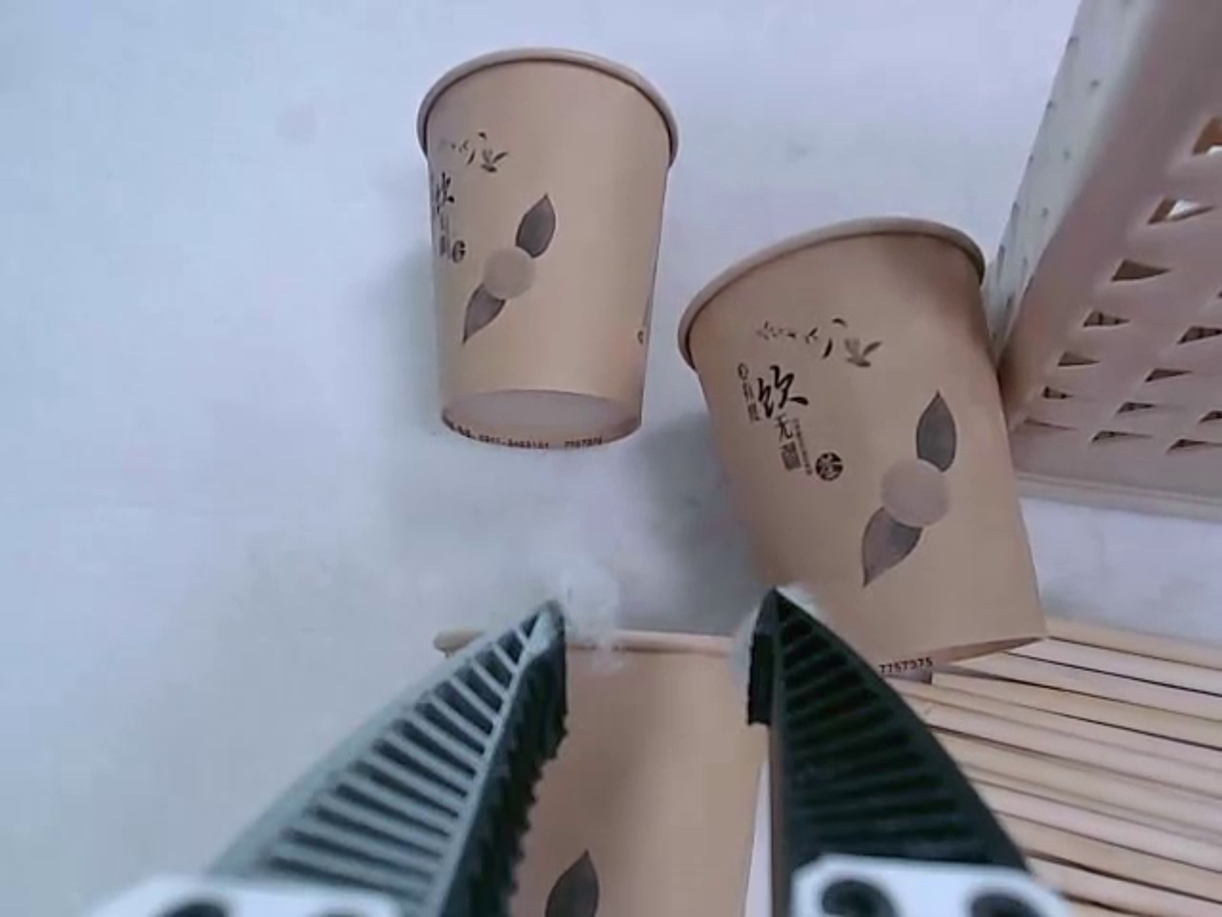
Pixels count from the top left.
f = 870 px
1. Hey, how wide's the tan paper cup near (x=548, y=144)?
2.2 inches.
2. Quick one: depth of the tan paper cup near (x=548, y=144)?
7.8 inches.
